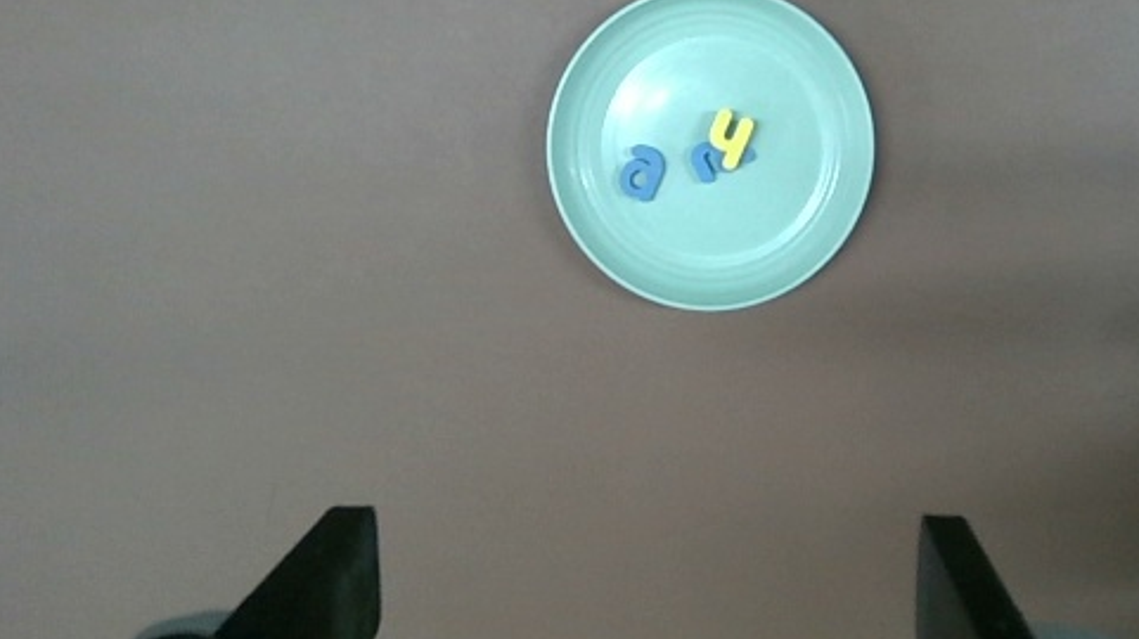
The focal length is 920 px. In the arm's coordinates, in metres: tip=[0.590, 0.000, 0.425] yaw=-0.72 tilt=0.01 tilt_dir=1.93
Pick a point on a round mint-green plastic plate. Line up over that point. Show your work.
Round mint-green plastic plate: at (735, 240)
Spot straight below the gripper: (699, 257)
Gap right in the image ~ 0.023 m
Gap up in the image ~ 0.011 m
Image right, in the arm's axes = (cos(yaw), sin(yaw)) = (cos(-0.72), sin(-0.72)) = (0.752, -0.659)
Image up, in the arm's axes = (-sin(yaw), cos(yaw)) = (0.659, 0.752)
Move = gap right * image right + gap up * image up = 0.023 * (0.752, -0.659) + 0.011 * (0.659, 0.752) = (0.025, -0.007) m
New position = tip + move = (0.590, 0.000) + (0.025, -0.007) = (0.615, -0.007) m
Distance to move = sqrt(0.025**2 + (-0.007)**2) = 0.026 m
Already lined up (within 0.02 m)? 0.026 >= 0.02, so no
